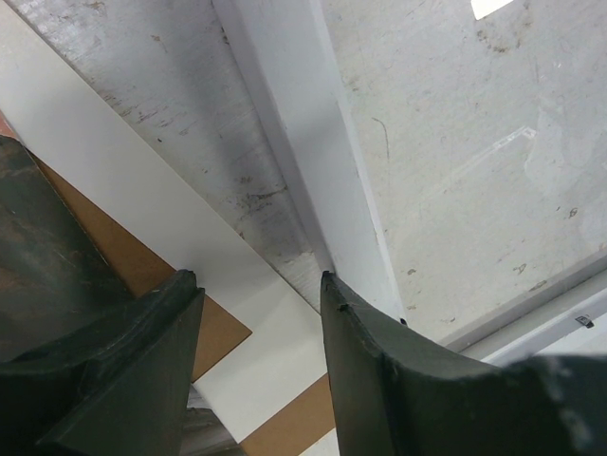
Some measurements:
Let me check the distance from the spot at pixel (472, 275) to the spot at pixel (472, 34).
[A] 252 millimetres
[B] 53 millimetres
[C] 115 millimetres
[C]

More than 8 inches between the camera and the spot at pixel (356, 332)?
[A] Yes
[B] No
[B]

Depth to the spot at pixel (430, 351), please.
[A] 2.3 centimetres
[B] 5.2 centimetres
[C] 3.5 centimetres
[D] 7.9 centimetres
[D]

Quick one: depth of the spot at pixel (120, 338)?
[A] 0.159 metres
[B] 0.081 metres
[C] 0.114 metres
[B]

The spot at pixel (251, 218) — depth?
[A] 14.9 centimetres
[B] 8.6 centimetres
[A]

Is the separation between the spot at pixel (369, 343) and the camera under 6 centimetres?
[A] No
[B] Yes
[A]

